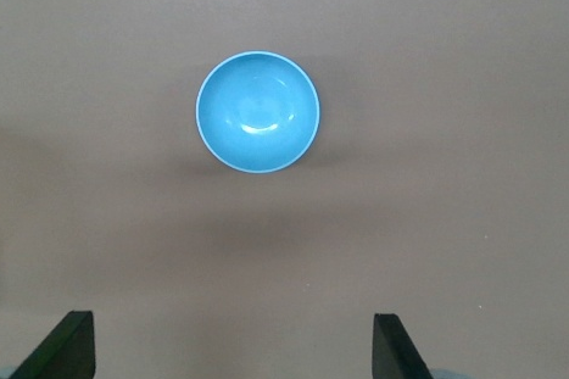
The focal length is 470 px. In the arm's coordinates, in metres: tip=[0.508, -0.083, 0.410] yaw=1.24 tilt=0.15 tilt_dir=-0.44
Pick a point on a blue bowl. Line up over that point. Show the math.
Blue bowl: pixel (257, 102)
Where the gripper would land: (262, 119)
Error right in the picture ≈ -0.005 m
Error up in the picture ≈ 0.020 m
Picture right, in the arm's axes = (cos(yaw), sin(yaw)) = (cos(1.24), sin(1.24)) = (0.325, 0.946)
Picture up, in the arm's axes = (-sin(yaw), cos(yaw)) = (-0.946, 0.325)
Move = error right * picture right + error up * picture up = -0.005 * (0.325, 0.946) + 0.020 * (-0.946, 0.325) = (-0.021, 0.002) m
Target = tip + move = (0.508, -0.083) + (-0.021, 0.002) = (0.487, -0.081) m
Distance to move = sqrt((-0.021)^2 + 0.002^2) = 0.021 m
Lined up to begin with (within 0.02 m)? 0.021 >= 0.02, so no
